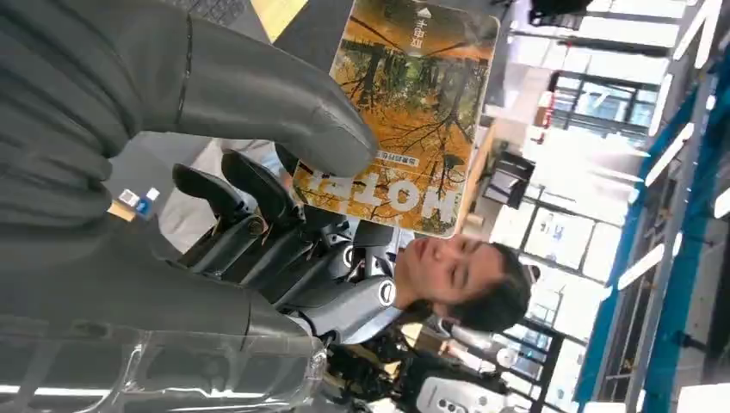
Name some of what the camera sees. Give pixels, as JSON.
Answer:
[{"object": "card", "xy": [413, 103]}]

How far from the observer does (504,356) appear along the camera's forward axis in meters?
1.801

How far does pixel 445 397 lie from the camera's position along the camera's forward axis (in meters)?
1.658
